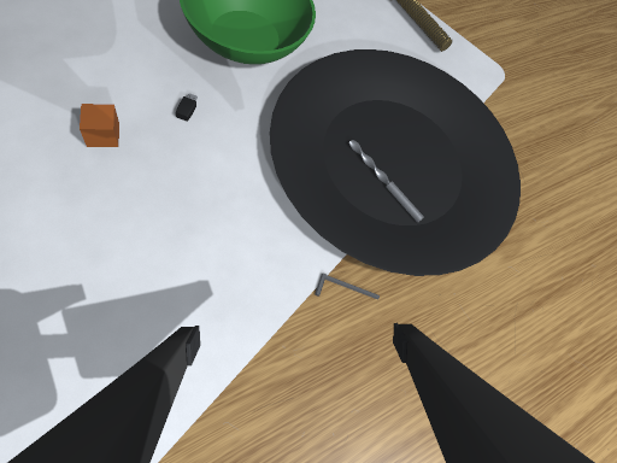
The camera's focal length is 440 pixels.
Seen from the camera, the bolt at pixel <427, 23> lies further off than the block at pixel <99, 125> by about 13.9 cm.
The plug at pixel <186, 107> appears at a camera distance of 36.7 cm.
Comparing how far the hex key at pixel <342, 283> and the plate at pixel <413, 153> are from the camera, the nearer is the hex key.
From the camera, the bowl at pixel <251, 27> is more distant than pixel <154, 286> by 11.5 cm.
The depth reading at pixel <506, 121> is 45.5 cm.
